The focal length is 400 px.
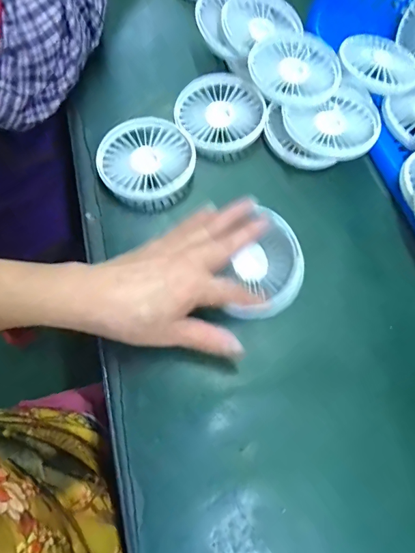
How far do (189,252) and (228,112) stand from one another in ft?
0.600

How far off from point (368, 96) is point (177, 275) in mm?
280

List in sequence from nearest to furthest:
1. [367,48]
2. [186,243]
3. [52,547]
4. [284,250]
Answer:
[52,547] → [186,243] → [284,250] → [367,48]

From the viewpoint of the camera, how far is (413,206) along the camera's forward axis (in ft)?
1.142

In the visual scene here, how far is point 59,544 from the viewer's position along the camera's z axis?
0.757 ft

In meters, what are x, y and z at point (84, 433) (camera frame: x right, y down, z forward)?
(-0.137, 0.176, 0.442)

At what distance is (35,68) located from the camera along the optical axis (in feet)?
1.073

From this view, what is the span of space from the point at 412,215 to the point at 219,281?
0.614ft

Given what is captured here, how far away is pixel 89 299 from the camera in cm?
26.5

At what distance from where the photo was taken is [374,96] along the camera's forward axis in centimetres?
39.8

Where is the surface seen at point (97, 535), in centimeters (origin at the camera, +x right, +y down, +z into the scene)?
(-8.3, 19.7, 30.1)

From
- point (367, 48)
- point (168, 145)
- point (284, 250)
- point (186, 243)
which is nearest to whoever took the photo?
point (186, 243)

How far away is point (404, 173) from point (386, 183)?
1.9 cm

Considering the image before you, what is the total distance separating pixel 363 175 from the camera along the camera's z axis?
0.375 meters

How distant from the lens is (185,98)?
0.404 meters

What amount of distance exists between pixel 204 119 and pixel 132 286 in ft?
0.681

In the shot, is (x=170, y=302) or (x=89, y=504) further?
(x=89, y=504)

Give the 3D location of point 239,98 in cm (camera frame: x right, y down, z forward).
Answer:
(3.3, -17.8, 39.7)

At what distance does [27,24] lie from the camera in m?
0.312

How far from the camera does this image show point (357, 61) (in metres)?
0.405

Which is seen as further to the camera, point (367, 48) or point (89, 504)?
point (367, 48)

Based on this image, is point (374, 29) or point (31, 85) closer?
point (31, 85)

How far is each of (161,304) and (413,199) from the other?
9.63 inches
